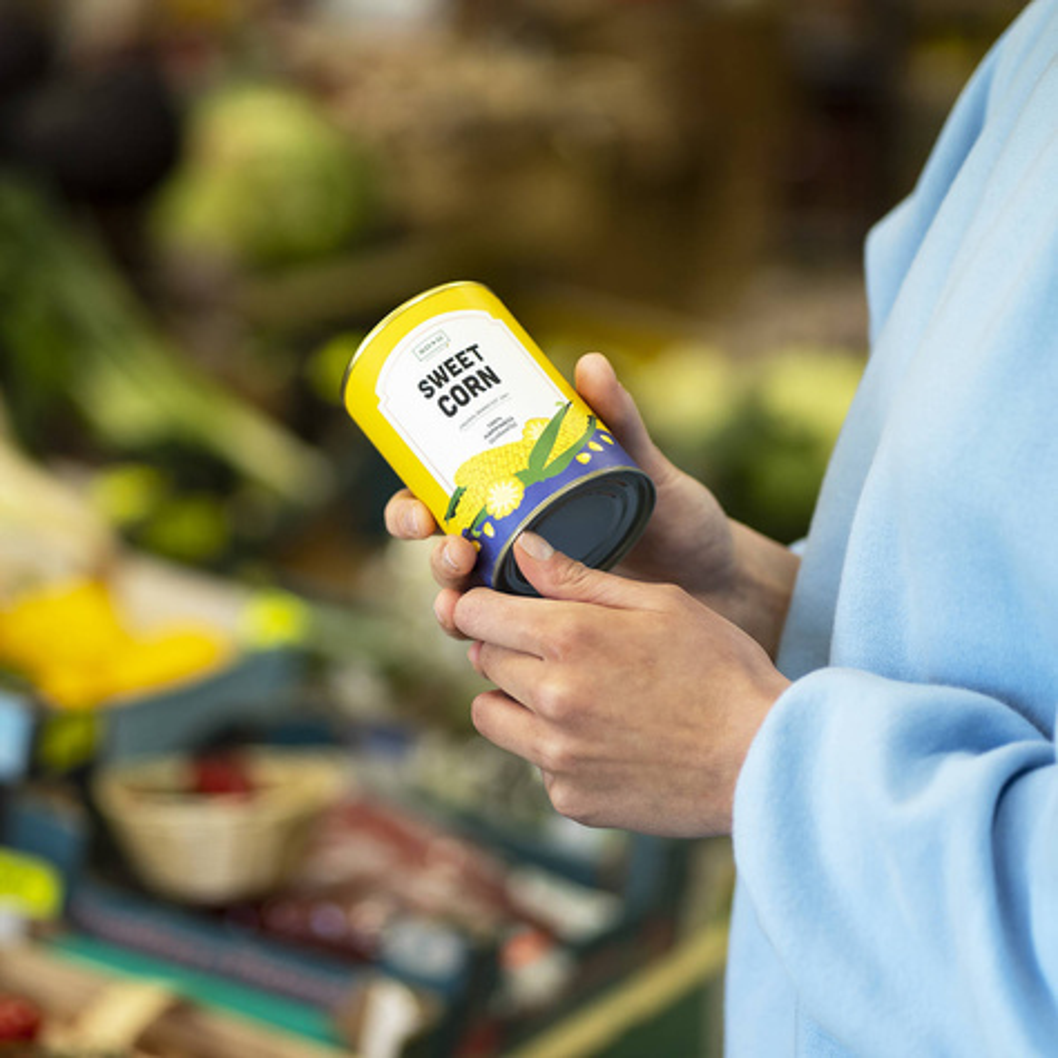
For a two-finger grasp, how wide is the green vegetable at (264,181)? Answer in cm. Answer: 18.0 cm
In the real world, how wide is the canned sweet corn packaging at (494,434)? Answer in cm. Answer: 6.8 cm
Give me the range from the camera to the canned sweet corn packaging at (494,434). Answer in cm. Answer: 80.9 cm
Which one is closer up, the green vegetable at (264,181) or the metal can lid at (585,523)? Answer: the metal can lid
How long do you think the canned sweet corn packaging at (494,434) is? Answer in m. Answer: 0.123 m
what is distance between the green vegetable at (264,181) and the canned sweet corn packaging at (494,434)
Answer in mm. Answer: 1194 mm
